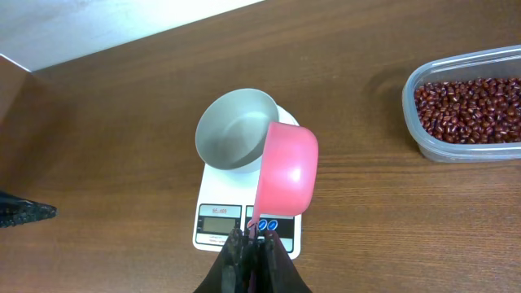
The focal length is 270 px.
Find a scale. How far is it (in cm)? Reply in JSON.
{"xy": [229, 186], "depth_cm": 38.1}
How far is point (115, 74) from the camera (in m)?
0.674
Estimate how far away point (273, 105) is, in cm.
34.3
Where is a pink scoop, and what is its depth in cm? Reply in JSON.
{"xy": [290, 155], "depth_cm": 10.8}
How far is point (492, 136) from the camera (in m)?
0.270
